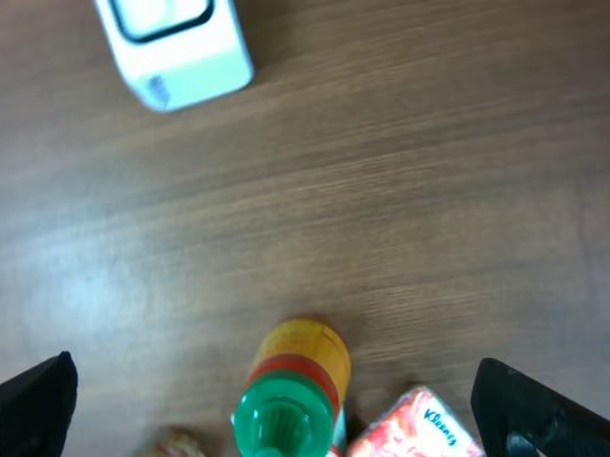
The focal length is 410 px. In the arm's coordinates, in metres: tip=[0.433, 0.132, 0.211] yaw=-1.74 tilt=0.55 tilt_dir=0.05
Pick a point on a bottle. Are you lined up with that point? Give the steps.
Bottle: pixel (294, 397)
Going straight down, the gripper lands at: (314, 304)
Gap right in the image ≈ -0.002 m
Gap up in the image ≈ -0.026 m
Image right, in the arm's axes = (cos(yaw), sin(yaw)) = (cos(-1.74), sin(-1.74)) = (-0.168, -0.986)
Image up, in the arm's axes = (-sin(yaw), cos(yaw)) = (0.986, -0.168)
Move = gap right × image right + gap up × image up = -0.002 × (-0.168, -0.986) + (-0.026) × (0.986, -0.168) = (-0.025, 0.006) m
Goal = tip + move = (0.433, 0.132) + (-0.025, 0.006) = (0.408, 0.138) m
Distance to move = √((-0.025)² + 0.006²) = 0.026 m
Lined up (within 0.02 m)? 0.026 ≥ 0.02, so no
